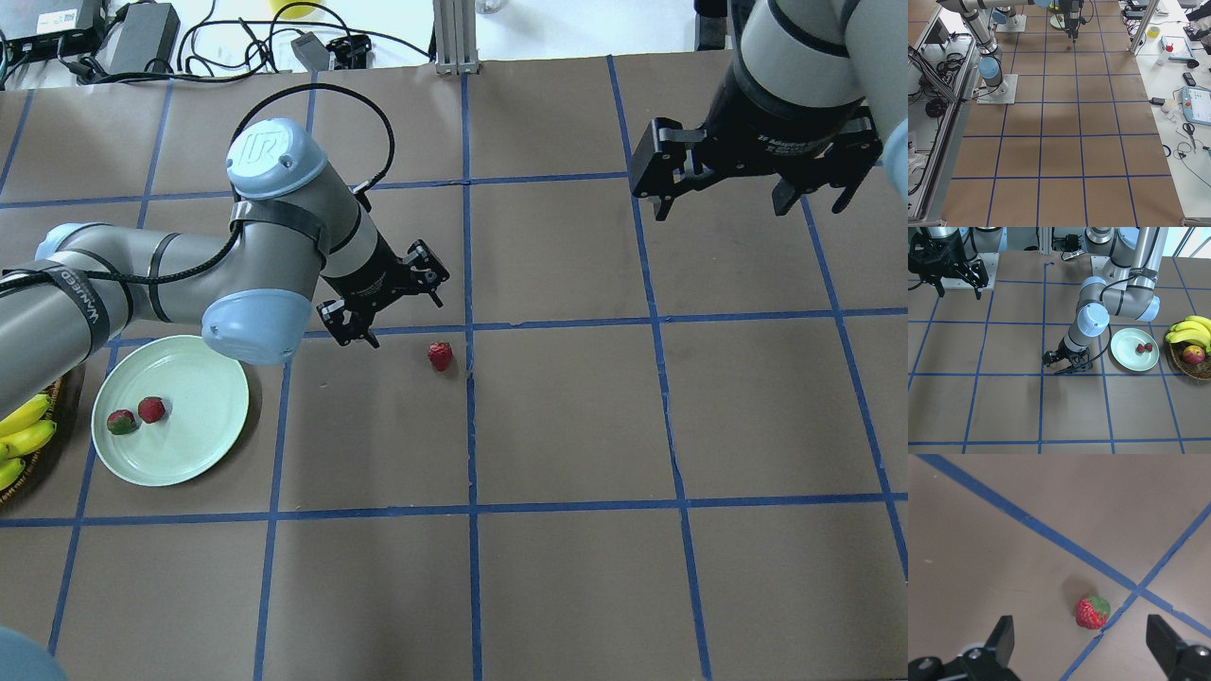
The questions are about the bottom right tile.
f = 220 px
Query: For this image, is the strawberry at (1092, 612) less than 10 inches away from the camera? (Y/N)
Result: Y
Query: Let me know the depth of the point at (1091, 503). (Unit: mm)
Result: The depth is 191 millimetres.
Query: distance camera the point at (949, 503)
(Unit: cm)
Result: That's 17.1 centimetres.
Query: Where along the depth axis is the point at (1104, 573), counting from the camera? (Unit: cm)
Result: It's 22.0 centimetres away.
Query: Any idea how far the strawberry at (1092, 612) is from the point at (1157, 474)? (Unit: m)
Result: That's roughly 0.136 metres.
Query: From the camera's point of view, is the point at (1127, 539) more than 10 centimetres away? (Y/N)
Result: Y
